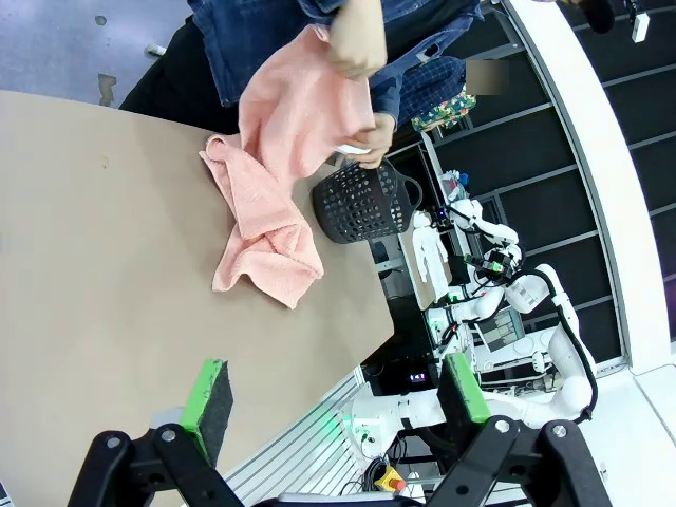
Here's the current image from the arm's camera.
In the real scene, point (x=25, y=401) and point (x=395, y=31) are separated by 0.81m, point to point.
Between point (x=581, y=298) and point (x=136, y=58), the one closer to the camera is point (x=136, y=58).
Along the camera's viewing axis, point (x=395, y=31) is 0.63m out.
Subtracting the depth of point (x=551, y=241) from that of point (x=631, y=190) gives -0.69m.
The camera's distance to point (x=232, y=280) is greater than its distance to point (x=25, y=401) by 0.35m.
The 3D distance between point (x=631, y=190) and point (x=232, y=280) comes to 4.27m.
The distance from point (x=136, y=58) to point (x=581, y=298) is 4.66m.
